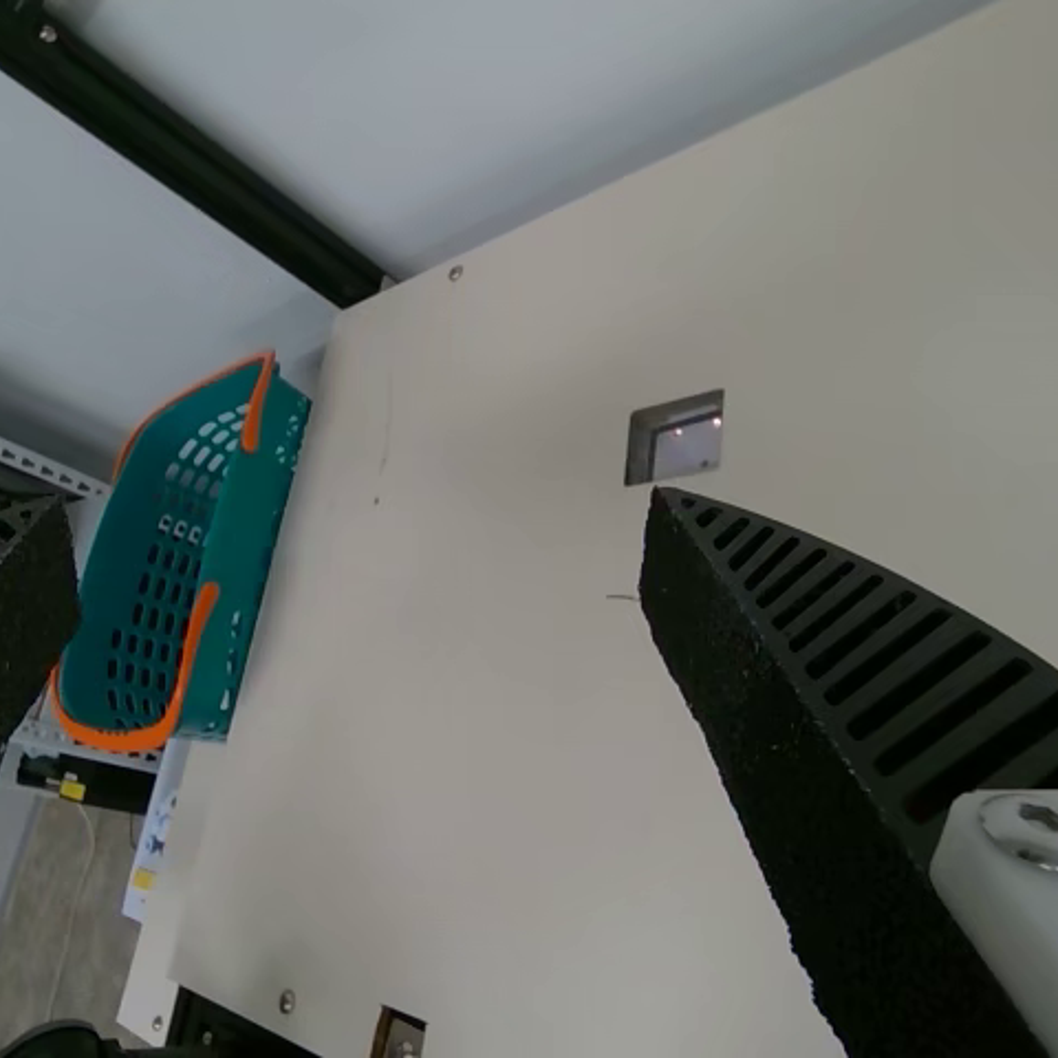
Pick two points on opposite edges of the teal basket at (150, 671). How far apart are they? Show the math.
Physical span ≈ 38.5 cm
Opposite edges: (128, 752), (223, 374)
Apparent span = √((223 − 128)² + (752 − 374)²) = 390 px
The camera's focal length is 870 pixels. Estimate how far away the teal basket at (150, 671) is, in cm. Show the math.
Distance from the camera = focal length × physical span / apparent span = 870 × 38.5 / 390 = 85.9 cm
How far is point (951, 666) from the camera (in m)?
0.071
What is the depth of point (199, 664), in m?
0.706
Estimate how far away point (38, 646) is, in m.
0.109
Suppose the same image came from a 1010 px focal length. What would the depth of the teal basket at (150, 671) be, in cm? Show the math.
Distance from the camera = focal length × physical span / apparent span = 1010 × 38.5 / 390 = 99.7 cm
